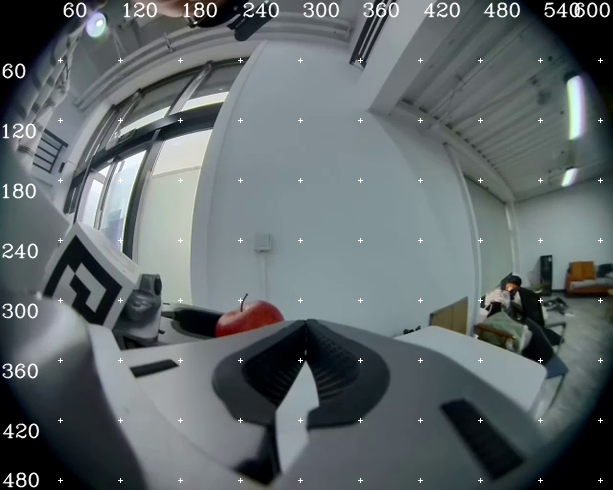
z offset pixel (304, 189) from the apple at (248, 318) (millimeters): 612
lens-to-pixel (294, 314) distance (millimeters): 662
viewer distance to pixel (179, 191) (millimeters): 885
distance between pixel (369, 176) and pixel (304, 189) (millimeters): 435
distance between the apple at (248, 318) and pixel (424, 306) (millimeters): 1158
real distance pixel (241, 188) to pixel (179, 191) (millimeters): 718
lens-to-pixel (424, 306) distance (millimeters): 802
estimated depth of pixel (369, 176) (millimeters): 819
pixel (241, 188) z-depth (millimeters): 682
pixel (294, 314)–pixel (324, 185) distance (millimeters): 692
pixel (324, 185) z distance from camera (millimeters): 758
